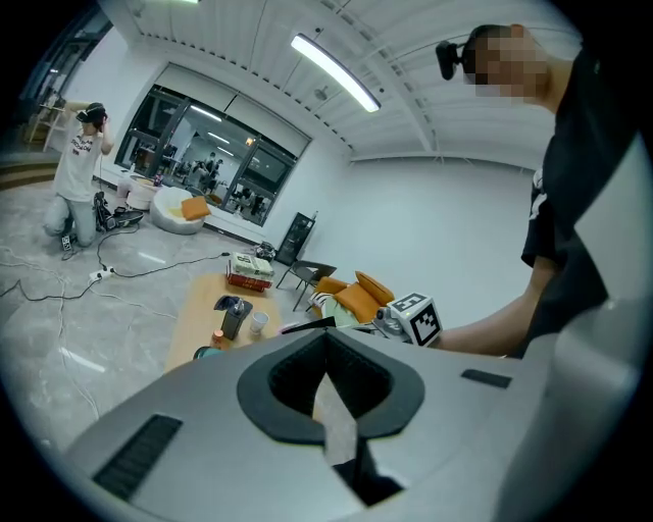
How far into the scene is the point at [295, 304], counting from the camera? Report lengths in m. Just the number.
1.87
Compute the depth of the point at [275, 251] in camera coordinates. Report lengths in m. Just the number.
2.89
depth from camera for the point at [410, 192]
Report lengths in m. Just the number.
1.94
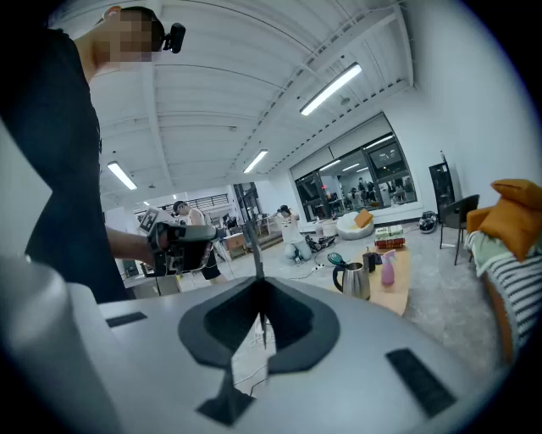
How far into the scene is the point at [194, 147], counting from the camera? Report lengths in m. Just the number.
2.25
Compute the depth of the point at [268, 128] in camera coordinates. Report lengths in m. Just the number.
2.22
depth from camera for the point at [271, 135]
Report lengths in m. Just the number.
2.74
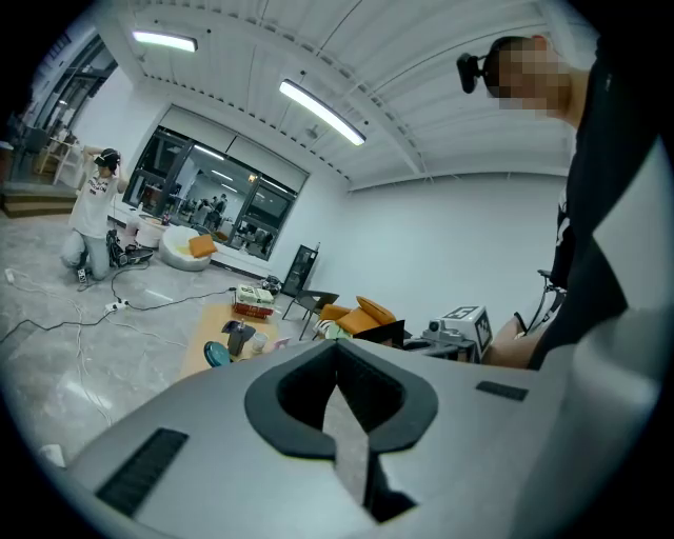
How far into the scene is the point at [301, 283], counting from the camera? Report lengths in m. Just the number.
3.15
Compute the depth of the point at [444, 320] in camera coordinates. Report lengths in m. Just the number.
0.22
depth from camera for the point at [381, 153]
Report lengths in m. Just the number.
2.16
